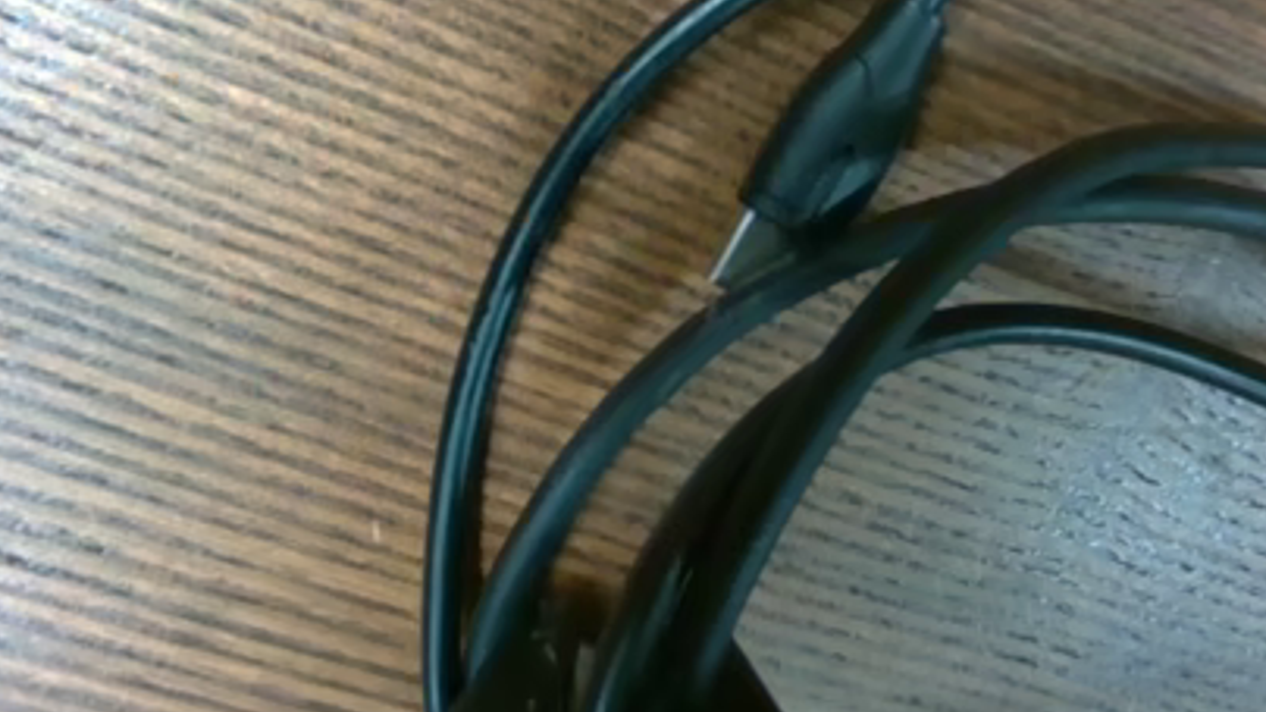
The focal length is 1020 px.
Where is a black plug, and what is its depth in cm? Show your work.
Location: (828, 155)
Edges: (751, 274), (921, 7)
Size in pixels = sqrt((921 - 751)^2 + (274 - 7)^2) = 317 px
True size: about 2.7 cm
Depth = focal length * true size / size in pixels = 1020 * 2.7 / 317 = 8.7 cm
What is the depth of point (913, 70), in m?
0.087
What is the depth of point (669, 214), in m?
0.090
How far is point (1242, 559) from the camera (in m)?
0.108
